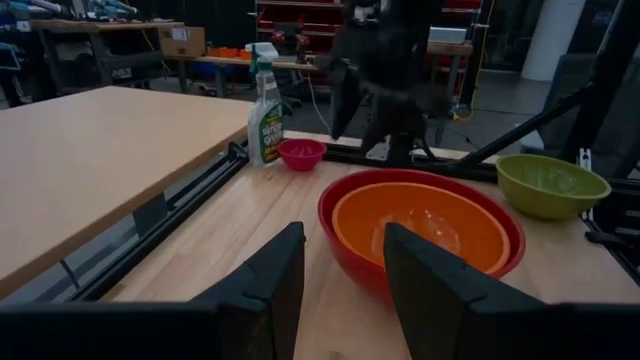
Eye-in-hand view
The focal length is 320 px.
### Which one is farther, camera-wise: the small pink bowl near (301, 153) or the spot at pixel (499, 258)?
the small pink bowl near (301, 153)

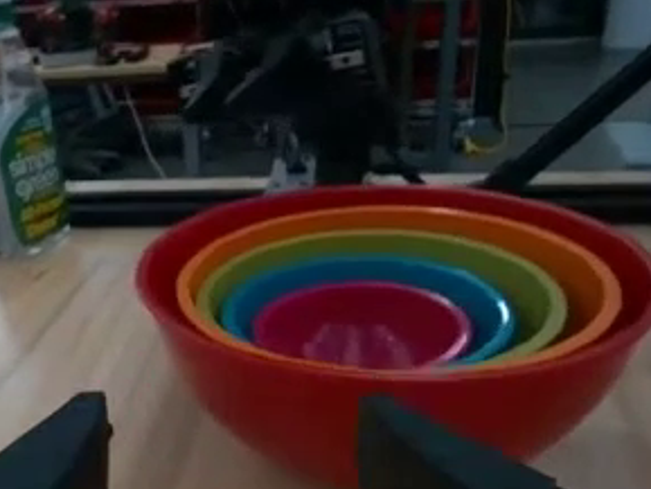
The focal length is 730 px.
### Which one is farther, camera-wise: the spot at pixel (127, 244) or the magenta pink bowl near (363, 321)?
the spot at pixel (127, 244)

